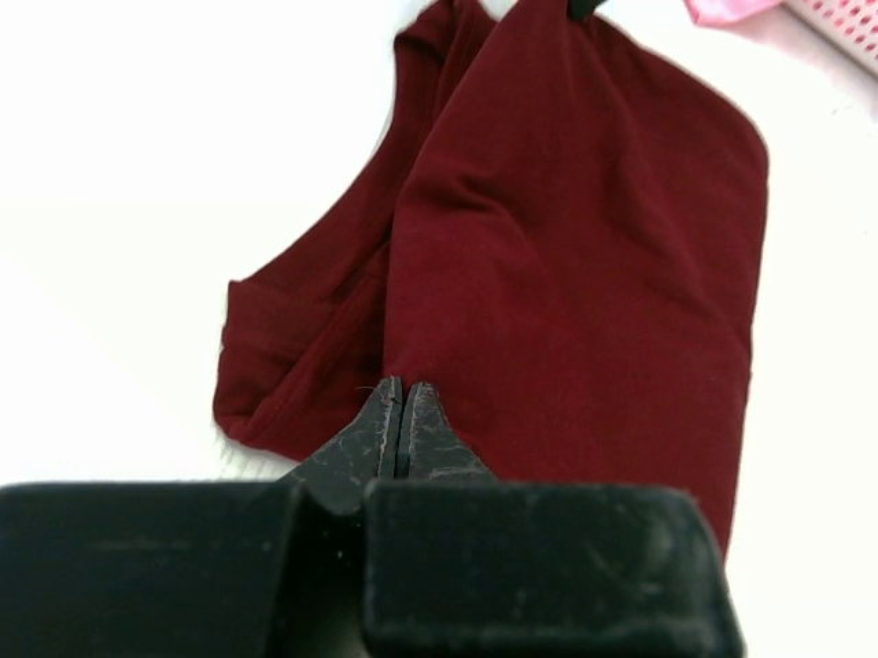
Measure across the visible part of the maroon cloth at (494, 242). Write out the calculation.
True size: about 20.9 cm
Opposite edges: (333, 209), (754, 297)
Apparent size = sqrt((754 - 333)^2 + (297 - 209)^2) = 430 px
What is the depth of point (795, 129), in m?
0.378
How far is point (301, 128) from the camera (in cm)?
24.1
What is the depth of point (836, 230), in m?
0.358
